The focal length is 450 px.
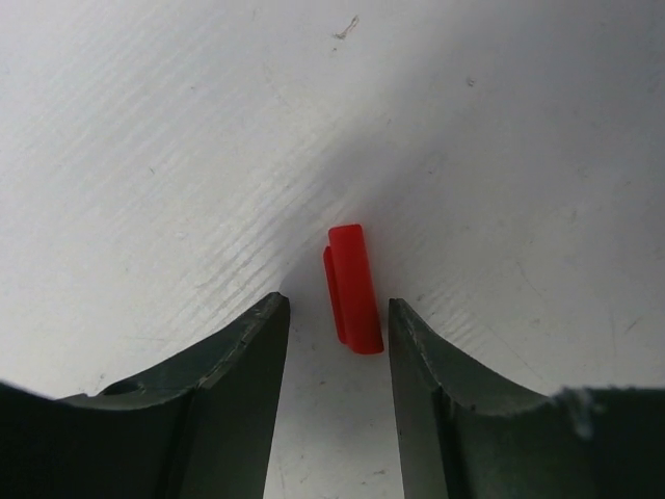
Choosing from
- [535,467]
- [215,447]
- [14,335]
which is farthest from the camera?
[14,335]

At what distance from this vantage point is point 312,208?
5.84 inches

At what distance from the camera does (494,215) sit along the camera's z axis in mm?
144

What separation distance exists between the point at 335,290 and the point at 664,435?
0.12 m

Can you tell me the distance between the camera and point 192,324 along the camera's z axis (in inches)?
6.15

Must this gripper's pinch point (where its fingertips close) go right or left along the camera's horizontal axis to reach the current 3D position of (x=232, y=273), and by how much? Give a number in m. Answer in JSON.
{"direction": "left", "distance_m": 0.035}

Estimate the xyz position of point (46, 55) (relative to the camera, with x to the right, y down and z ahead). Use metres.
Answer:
(-0.093, -0.063, 0.149)

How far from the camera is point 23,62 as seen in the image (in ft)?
0.49

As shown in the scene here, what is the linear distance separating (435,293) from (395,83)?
0.07 meters

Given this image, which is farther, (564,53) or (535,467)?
(564,53)

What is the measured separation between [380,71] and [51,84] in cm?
10.8

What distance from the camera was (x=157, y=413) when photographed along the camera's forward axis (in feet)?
0.18

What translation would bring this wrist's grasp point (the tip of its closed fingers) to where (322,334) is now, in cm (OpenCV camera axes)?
(-0.4, 1.0, 0.4)

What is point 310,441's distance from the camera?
15.8cm

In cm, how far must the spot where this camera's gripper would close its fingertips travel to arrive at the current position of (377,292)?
1.5

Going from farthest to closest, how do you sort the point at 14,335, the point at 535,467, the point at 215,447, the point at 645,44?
the point at 14,335 → the point at 645,44 → the point at 215,447 → the point at 535,467

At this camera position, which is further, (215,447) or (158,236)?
(158,236)

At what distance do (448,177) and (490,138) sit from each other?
0.059ft

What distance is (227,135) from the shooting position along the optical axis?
14.8 cm

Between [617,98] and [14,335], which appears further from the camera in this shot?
[14,335]

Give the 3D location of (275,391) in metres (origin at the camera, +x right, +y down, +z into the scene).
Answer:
(-0.016, 0.041, 0.129)

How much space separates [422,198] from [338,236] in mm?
30

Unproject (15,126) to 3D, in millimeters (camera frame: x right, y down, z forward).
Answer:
(-105, -41, 152)

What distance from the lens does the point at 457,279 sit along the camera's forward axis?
14.8 centimetres

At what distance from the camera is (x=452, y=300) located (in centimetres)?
14.9

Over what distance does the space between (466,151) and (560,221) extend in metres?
0.04

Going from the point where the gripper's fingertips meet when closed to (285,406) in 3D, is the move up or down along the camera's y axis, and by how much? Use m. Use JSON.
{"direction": "down", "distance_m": 0.036}
